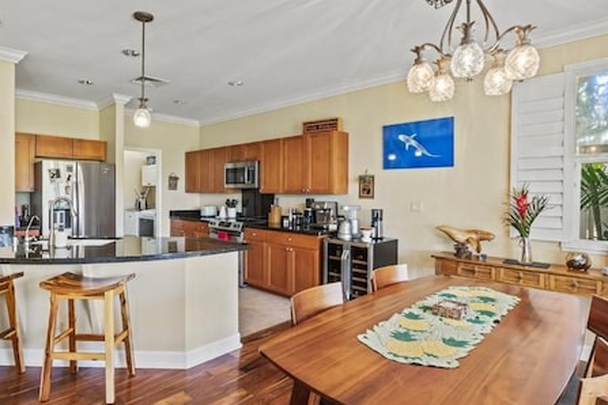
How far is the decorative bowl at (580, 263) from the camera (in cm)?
269.1
